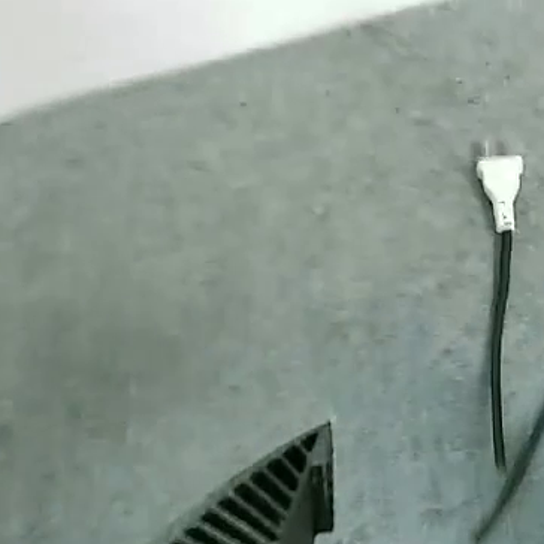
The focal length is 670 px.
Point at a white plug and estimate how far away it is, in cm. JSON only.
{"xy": [499, 171], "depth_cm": 35.3}
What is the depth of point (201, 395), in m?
0.366
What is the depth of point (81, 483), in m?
0.367
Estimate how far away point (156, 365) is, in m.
0.376
